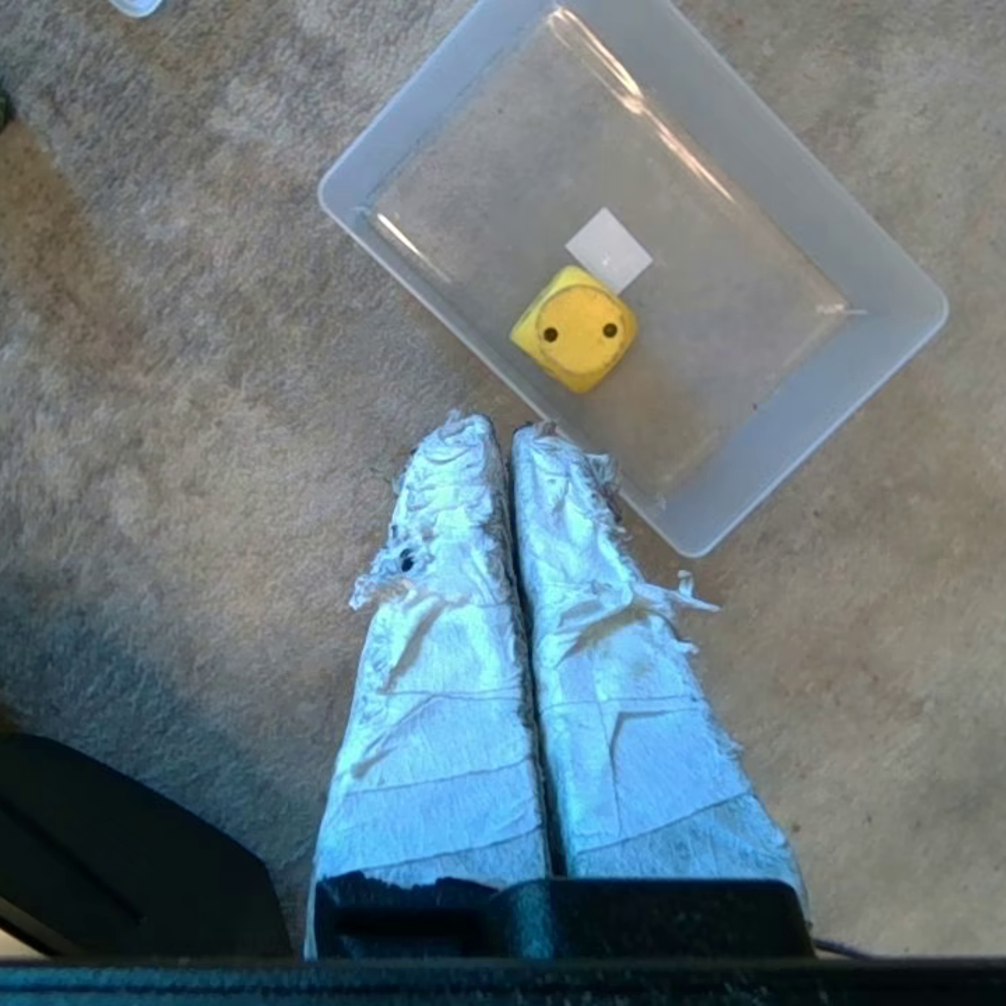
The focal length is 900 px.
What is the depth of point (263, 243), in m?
0.500
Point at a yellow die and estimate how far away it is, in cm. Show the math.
Location: (573, 330)
Opposite edges: (542, 368), (610, 293)
Span in the image = √((610 − 542)² + (368 − 293)²) = 101 px
True span ≈ 5.1 cm
Distance = focal length × true span ÷ span in the image = 900 × 5.1 ÷ 101 = 45.4 cm
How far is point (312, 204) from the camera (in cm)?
49.6
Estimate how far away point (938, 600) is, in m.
0.536
